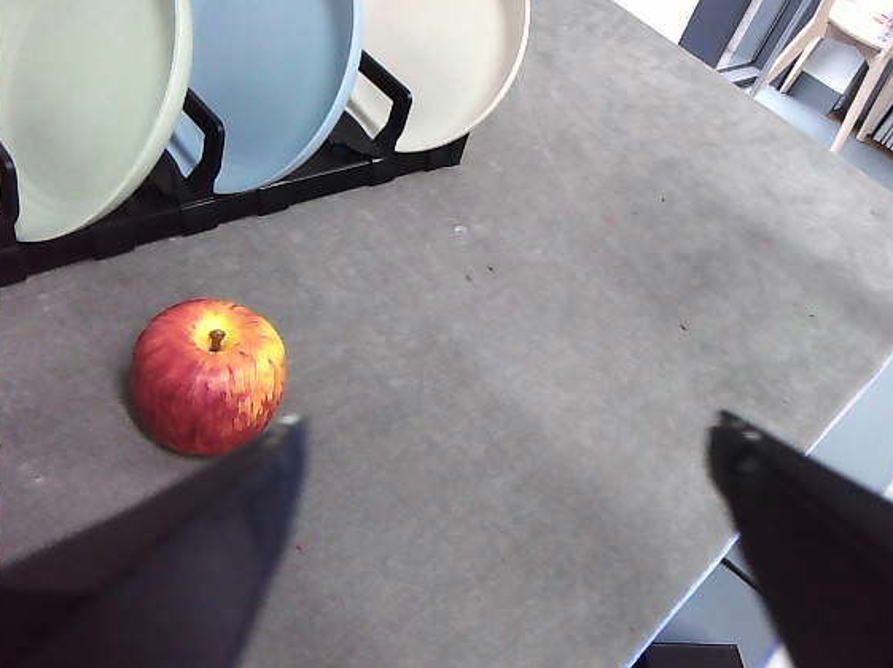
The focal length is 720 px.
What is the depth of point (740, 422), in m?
0.513
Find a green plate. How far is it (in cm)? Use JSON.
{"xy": [78, 69], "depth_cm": 43.4}
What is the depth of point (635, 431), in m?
0.490
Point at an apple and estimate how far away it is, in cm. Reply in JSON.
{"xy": [207, 374], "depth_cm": 34.7}
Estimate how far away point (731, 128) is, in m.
0.915
